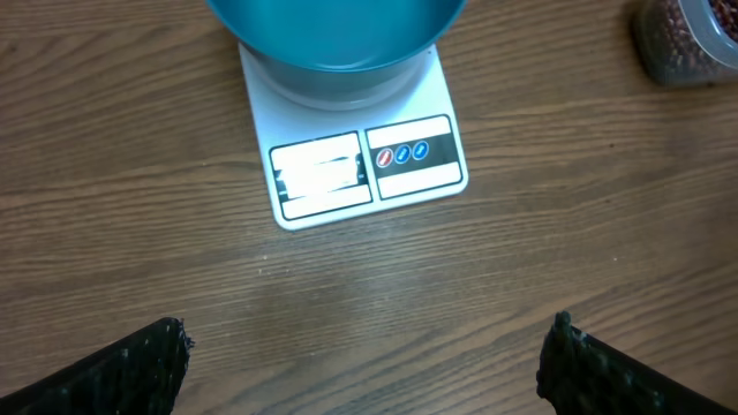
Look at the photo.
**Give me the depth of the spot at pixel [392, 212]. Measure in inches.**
11.8

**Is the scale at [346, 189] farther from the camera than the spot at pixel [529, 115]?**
No.

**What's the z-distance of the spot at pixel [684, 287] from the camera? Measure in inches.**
12.4

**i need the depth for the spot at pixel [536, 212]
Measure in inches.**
12.3

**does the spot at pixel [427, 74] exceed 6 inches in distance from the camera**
Yes.

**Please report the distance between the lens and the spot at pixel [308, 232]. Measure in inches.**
11.4

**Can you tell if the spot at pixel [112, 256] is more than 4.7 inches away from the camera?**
Yes.

